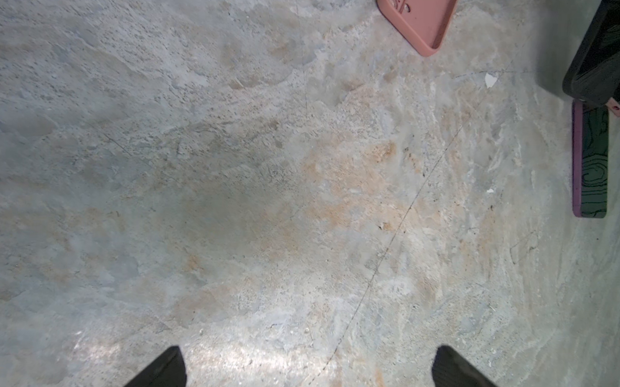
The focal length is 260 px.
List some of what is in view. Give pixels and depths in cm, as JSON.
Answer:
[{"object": "purple case", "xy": [590, 165], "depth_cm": 34.7}]

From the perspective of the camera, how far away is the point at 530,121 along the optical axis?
0.315 meters

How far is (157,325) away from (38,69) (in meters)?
0.146

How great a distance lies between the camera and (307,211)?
0.193m

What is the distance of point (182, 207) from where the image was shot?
0.160m

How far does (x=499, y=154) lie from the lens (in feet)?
0.946

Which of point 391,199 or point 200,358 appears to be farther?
point 391,199

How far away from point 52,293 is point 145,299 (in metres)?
0.044

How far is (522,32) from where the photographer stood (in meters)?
0.319

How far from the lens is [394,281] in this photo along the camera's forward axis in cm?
22.0

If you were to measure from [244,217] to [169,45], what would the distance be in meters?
0.111

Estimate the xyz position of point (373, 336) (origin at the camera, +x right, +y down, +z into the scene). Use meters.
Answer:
(0.053, 0.112, 0.207)

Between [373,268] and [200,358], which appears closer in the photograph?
[200,358]

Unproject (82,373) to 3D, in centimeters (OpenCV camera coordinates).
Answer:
(-12.4, 9.2, 13.3)

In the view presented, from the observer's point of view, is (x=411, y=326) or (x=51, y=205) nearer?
(x=51, y=205)

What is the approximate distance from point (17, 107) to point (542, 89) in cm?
48.6

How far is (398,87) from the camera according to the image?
23.8cm

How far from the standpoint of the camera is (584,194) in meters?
0.340
